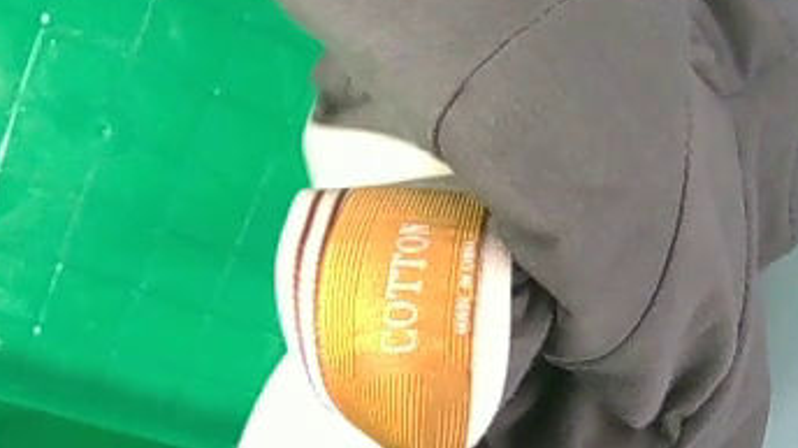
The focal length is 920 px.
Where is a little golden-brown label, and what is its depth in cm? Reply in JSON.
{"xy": [400, 256], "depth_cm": 13.2}
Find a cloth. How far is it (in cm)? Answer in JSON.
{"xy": [525, 5], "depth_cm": 13.1}
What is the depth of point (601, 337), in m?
0.149
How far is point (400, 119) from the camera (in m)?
0.136
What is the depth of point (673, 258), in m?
0.150
